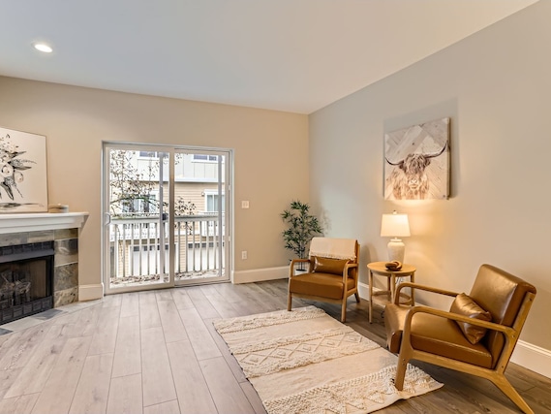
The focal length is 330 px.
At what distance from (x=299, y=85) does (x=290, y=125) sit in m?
1.24

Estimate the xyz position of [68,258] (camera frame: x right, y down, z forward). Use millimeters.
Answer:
(-2542, 629, 3959)

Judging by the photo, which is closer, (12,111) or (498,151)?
(498,151)

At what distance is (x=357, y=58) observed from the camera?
341cm

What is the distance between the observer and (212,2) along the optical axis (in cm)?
245

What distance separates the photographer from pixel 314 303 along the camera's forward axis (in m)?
4.10

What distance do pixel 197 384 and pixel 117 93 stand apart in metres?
3.64

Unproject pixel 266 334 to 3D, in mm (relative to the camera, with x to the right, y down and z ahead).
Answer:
(-86, 1210, 3157)

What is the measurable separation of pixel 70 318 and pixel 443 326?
11.8ft

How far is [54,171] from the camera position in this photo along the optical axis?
3.92 m

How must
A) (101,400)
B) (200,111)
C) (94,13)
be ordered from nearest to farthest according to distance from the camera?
(101,400), (94,13), (200,111)

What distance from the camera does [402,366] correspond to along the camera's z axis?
2.32m

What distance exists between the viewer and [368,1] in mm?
2489

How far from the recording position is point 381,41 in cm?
306

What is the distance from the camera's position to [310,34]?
2.92m

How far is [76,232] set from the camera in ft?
13.3

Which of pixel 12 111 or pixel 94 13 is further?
pixel 12 111

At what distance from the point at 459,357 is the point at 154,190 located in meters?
3.95

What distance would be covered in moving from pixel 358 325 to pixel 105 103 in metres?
4.02

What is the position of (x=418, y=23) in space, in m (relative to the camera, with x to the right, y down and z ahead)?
(1.18, -1.52, 2.80)

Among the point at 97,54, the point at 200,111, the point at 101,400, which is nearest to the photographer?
the point at 101,400

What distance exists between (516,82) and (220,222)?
3.84 meters

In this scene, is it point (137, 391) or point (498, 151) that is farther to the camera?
point (498, 151)
